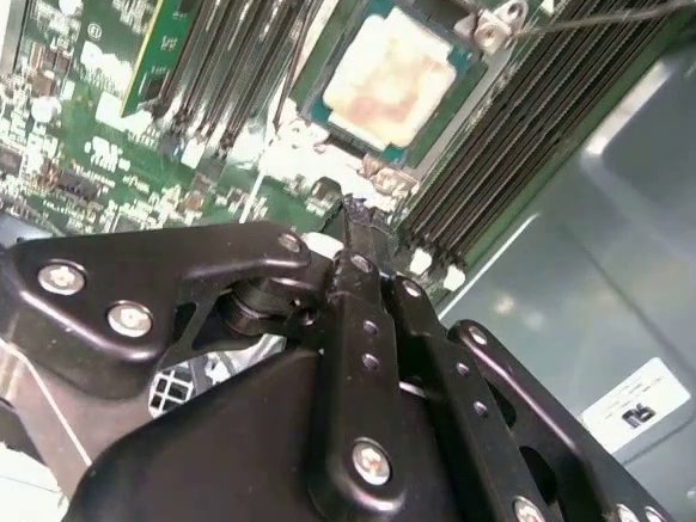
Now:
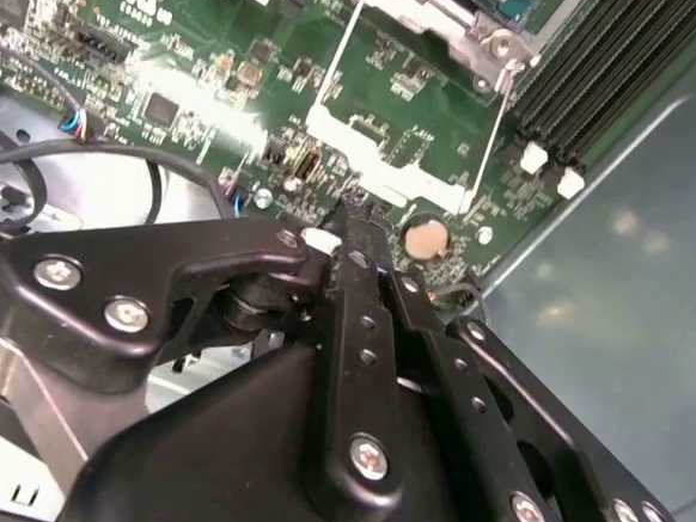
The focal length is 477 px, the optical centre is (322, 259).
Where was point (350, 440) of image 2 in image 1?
on the gripper
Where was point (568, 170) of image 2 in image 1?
[451, 268]
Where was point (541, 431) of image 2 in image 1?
on the gripper
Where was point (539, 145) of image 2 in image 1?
[427, 249]
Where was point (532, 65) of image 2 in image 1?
[414, 191]
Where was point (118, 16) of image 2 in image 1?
[90, 165]
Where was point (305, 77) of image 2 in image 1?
[237, 201]
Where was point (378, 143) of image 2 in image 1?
hidden
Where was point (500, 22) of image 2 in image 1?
[384, 162]
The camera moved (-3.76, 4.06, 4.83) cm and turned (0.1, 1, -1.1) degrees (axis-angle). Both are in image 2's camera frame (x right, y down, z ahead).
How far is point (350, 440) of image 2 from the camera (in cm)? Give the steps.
Match in image 1: it moves with the camera, so can't triangulate
Depth ≈ 6.4 cm
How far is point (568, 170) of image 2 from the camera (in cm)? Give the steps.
Match in image 1: (451, 268)
Lens distortion: small
With the camera's turn undone = (451, 268) rotated by (-0.1, -1, 1.1) degrees = (442, 271)
Disparity in x = 442 − 568 = -126 px
Pixels from centre = 442 − 322 = 120 px
Depth = (focal length × move right − pixels from centre × move ahead) ÷ disparity = (477 × (-3.76) − 120 × 4.83) ÷ (-126) = (-1793.52 − 579.6) ÷ (-126) = -2373.12 ÷ (-126) = 18.8 cm
